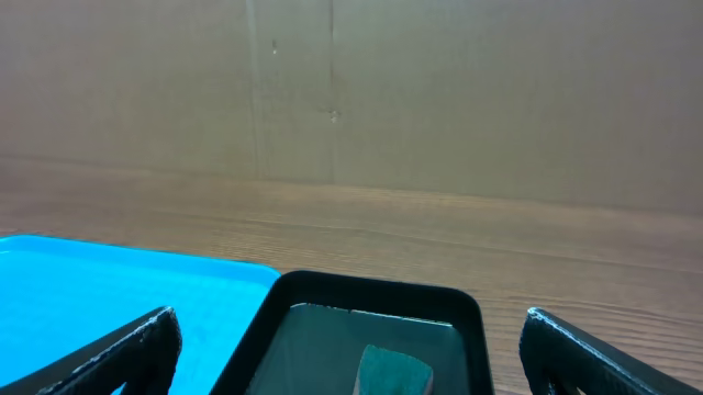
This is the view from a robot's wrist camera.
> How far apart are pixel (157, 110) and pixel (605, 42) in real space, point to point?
75.0cm
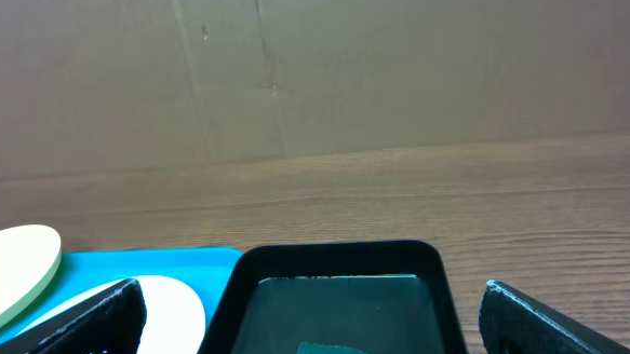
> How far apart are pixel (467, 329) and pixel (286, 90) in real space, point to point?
45.5cm
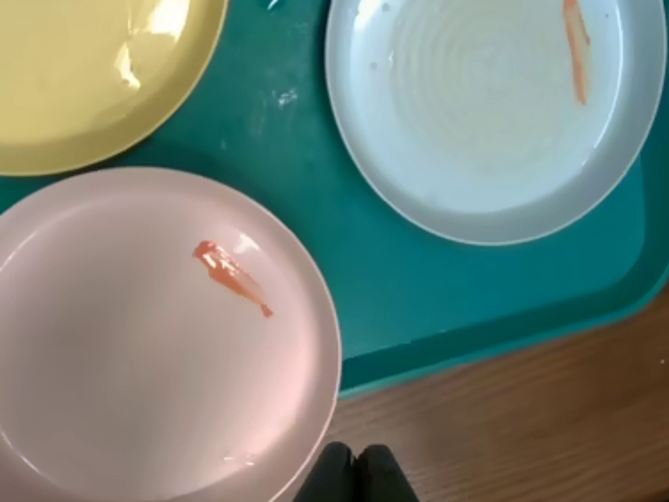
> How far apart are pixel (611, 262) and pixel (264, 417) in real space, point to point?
22.3cm
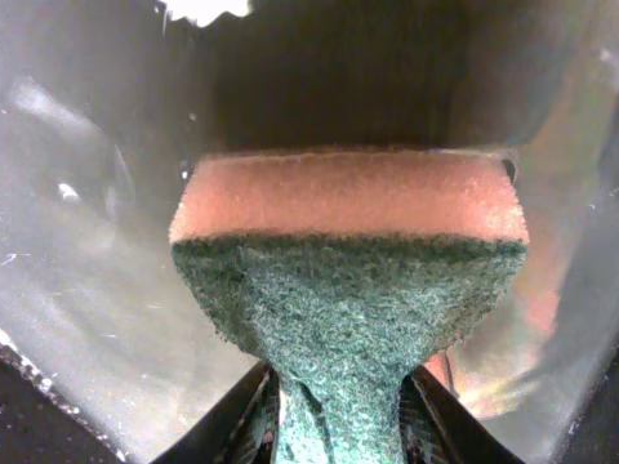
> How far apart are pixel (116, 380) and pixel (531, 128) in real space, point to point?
13.3cm
